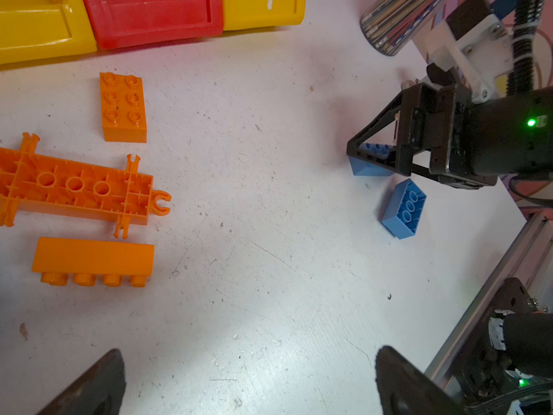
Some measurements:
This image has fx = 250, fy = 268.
In image coordinates where y increases downward, which object has the smaller y value: the orange brick at (x=120, y=88) or the jagged orange assembly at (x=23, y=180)?
the orange brick
Would nudging the blue brick at (x=401, y=218) a little to the left in the camera's view make the gap between the blue brick at (x=401, y=218) and the gripper larger or smaller?
smaller
If y increases upward from the bottom of the image, is the y of the jagged orange assembly minus the y of the orange brick at (x=120, y=88) positive or negative?
negative
Is pulling the jagged orange assembly to the left in the photo a way to move it away from the blue brick at (x=401, y=218)?
yes
In this photo, which edge of the orange brick at (x=120, y=88) faces toward the jagged orange assembly: left or right?
left
Because of the orange brick at (x=120, y=88), which side of the frame is the safe lane, right or left?
right
